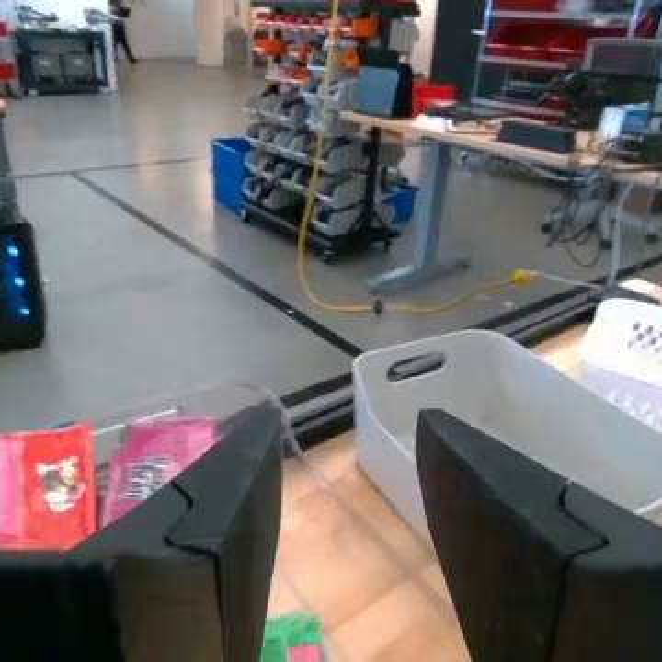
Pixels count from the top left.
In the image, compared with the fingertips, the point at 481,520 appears lower.
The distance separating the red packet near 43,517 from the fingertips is 16.6 centimetres.
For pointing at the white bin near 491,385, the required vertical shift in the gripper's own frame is down.
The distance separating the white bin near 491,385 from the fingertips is 39.7 centimetres.
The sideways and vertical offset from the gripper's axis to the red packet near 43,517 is 10.8 centimetres left and 8.7 centimetres down.
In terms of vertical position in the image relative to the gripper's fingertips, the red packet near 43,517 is further down.
